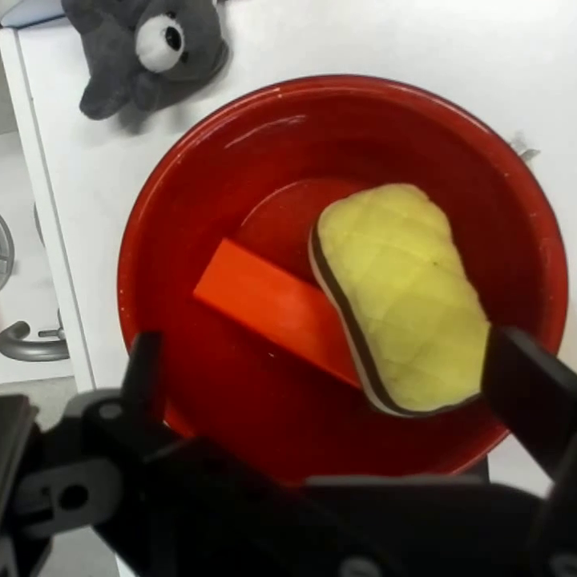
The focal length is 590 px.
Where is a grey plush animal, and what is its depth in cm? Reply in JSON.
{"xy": [158, 48], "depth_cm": 21.8}
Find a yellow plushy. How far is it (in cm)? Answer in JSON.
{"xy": [403, 296], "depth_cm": 20.7}
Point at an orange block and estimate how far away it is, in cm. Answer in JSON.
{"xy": [263, 300], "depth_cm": 25.0}
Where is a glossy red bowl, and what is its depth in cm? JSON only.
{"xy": [207, 217], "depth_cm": 25.5}
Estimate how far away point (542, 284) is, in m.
0.196
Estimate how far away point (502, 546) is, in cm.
8.3
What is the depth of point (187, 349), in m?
0.256
